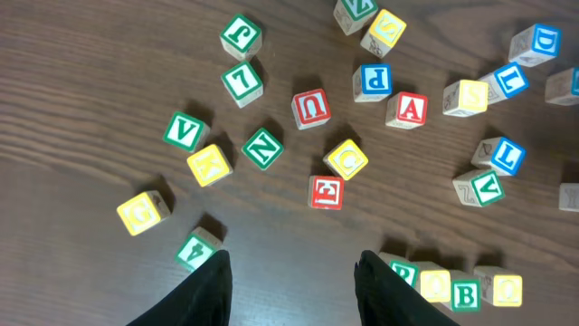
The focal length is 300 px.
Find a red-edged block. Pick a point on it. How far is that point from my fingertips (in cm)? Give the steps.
Where the fingertips would meet: at (288, 267), depth ~ 9.5 cm
Red-edged block: at (310, 107), depth ~ 28.1 cm
Ahead = object depth - fingertip depth = 28.1 - 9.5 = 18.6 cm
Right of the fingertips ~ 1.9 cm
Down from the fingertips ~ -8.7 cm
Straight-line distance = sqrt(ahead**2 + right**2 + down**2) = sqrt(18.6**2 + 1.9**2 + (-8.7)**2) = 20.6 cm
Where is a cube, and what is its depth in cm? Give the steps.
Location: (536, 44)
Edge pixels: (531, 66), (538, 23)
Apparent size = sqrt((538 - 531)**2 + (66 - 23)**2) = 44 px
Real size ~ 4.4 cm
Depth = focal length * real size / apparent size = 300 * 4.4 / 44 = 30.0 cm
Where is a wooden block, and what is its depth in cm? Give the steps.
Location: (143, 211)
Edge pixels: (134, 196), (151, 225)
Apparent size = sqrt((151 - 134)**2 + (225 - 196)**2) = 34 px
Real size ~ 3.0 cm
Depth = focal length * real size / apparent size = 300 * 3.0 / 34 = 26.5 cm
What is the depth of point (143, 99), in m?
0.299
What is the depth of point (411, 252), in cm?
31.3
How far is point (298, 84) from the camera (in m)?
0.311
